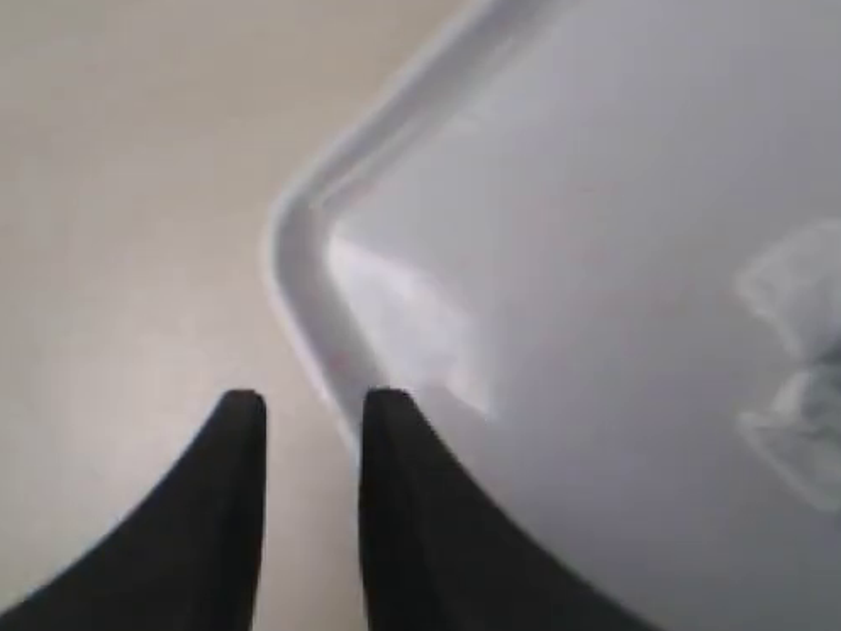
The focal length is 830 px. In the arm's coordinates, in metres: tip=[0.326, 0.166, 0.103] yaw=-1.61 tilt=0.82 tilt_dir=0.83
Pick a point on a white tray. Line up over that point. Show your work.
White tray: pixel (289, 221)
Where the gripper would land: (609, 407)
Offset right in the picture: about -0.104 m
Offset up in the picture: about 0.056 m
Picture right, in the arm's axes = (cos(yaw), sin(yaw)) = (cos(-1.61), sin(-1.61)) = (-0.039, -0.999)
Picture up, in the arm's axes = (-sin(yaw), cos(yaw)) = (0.999, -0.039)
Move = offset right * picture right + offset up * picture up = -0.104 * (-0.039, -0.999) + 0.056 * (0.999, -0.039) = (0.060, 0.102) m
Goal = tip + move = (0.326, 0.166) + (0.060, 0.102) = (0.386, 0.268) m
Length of the move = sqrt(0.060^2 + 0.102^2) = 0.118 m
Lined up to begin with (within 0.02 m)? 0.118 >= 0.02, so no
